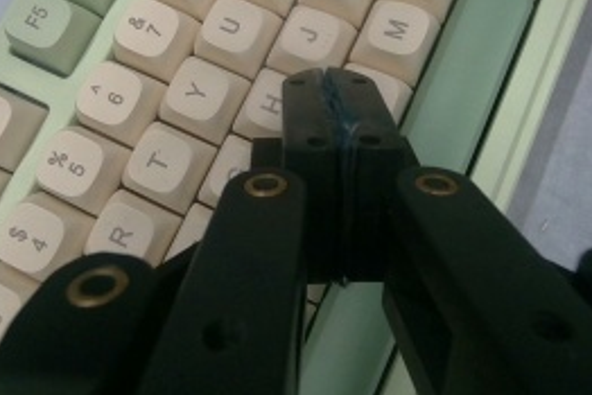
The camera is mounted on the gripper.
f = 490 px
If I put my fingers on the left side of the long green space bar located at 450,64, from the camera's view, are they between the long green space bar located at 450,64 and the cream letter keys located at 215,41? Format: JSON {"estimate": "yes"}
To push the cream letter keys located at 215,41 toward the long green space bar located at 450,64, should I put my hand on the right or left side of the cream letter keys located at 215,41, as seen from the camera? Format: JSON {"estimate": "left"}
